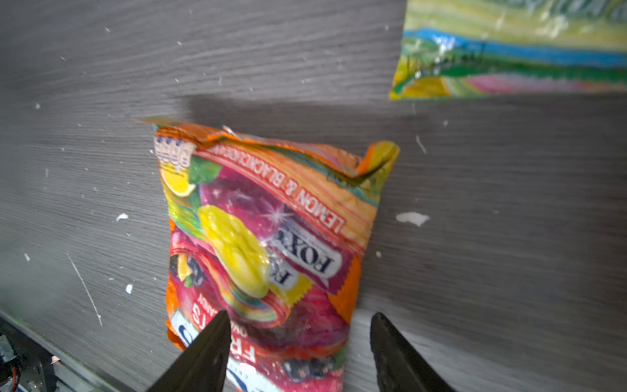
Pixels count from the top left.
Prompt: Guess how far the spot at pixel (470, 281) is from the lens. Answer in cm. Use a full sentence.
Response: The image puts the spot at pixel (470, 281) at a depth of 9.4 centimetres.

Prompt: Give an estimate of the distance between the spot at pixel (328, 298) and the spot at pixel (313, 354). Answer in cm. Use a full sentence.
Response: From the spot at pixel (328, 298) to the spot at pixel (313, 354) it is 2.6 centimetres.

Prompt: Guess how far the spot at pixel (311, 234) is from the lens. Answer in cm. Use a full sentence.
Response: The distance from the camera to the spot at pixel (311, 234) is 8.0 centimetres.

